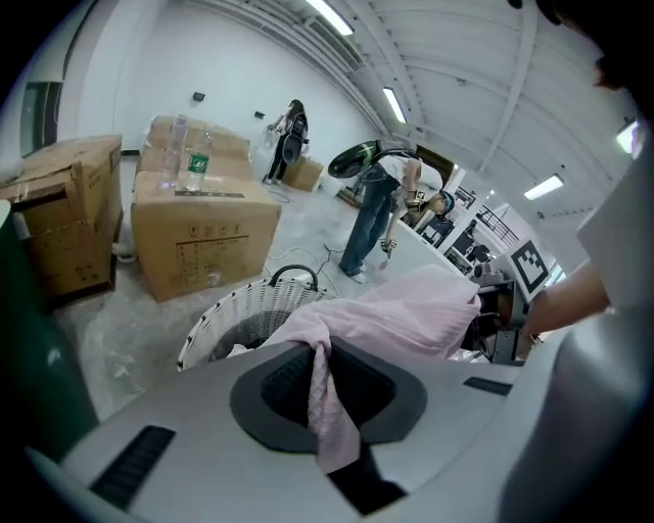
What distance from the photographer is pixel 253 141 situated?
232.7 cm

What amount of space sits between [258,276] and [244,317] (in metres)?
0.503

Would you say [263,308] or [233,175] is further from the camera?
[233,175]

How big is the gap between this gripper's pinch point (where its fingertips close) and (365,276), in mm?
1376

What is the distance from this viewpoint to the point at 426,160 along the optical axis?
10.637 ft

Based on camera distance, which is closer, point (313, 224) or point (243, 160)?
point (243, 160)

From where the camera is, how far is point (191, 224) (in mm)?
380

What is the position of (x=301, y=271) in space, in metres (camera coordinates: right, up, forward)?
(-0.153, -0.059, 1.060)

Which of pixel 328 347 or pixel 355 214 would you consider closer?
pixel 328 347

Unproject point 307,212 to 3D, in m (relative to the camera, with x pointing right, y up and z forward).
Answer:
(-0.229, 0.678, 2.029)

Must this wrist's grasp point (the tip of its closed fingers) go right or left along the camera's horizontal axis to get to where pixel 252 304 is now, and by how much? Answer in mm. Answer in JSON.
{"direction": "left", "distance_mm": 188}

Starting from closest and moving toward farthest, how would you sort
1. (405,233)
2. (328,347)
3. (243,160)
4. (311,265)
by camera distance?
(328,347) → (243,160) → (311,265) → (405,233)

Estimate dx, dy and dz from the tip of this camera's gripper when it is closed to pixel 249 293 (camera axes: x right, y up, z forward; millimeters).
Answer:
(-177, -17, 219)

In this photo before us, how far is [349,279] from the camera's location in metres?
1.282

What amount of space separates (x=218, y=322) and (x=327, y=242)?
4.646 feet

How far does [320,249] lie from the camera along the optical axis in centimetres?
142.1

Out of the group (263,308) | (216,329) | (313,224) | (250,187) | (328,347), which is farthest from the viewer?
(313,224)

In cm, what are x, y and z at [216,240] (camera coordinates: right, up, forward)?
(-38.5, 8.0, 48.3)

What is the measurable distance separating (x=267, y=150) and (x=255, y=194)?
8.558 ft

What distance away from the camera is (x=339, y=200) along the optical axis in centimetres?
394.4

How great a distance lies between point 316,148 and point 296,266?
3.821 m

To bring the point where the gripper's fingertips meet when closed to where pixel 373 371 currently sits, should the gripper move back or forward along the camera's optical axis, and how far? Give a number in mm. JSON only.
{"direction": "back", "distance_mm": 44}

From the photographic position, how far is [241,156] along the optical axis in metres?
0.673

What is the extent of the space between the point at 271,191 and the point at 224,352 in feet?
7.203

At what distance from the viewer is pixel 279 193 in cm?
214.3

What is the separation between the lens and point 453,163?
2.875 metres

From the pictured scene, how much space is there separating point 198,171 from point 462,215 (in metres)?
4.655
